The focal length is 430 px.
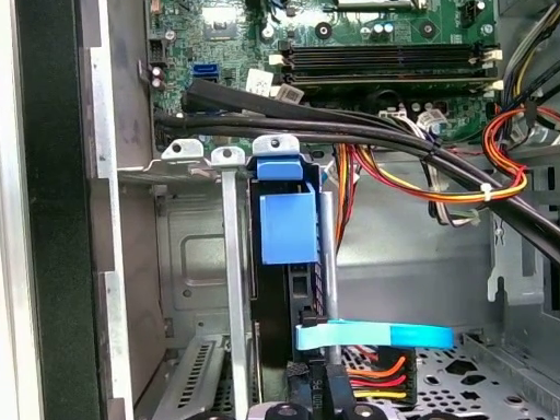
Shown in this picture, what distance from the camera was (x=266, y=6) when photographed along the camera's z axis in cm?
29.4

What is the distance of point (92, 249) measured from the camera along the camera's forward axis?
0.144 metres

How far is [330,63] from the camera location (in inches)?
11.45

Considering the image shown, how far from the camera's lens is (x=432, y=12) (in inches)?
11.92

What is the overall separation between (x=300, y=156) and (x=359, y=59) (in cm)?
15.9

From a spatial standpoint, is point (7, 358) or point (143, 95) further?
point (7, 358)

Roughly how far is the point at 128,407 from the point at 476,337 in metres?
0.266

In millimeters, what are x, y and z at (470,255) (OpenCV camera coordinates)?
(146, 35, 326)

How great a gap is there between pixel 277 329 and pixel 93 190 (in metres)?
0.084

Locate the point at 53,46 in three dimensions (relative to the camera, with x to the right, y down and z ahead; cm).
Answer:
(-7.3, -5.3, 14.0)

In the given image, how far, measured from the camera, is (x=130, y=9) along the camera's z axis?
0.871ft

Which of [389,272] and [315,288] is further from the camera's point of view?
[389,272]

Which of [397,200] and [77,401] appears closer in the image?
[77,401]

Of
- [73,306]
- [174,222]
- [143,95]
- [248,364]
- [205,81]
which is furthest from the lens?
[174,222]

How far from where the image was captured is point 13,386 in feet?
1.033

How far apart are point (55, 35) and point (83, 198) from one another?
53 mm

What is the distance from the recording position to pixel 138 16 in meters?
0.281

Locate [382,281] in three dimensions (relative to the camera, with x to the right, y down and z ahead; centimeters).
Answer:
(7.7, 5.4, 32.3)

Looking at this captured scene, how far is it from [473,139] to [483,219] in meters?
0.063

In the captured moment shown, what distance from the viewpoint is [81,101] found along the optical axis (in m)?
0.142

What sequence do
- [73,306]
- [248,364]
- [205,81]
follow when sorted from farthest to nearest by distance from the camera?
1. [205,81]
2. [248,364]
3. [73,306]

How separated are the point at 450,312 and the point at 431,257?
44 millimetres

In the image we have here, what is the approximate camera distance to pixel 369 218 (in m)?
0.322
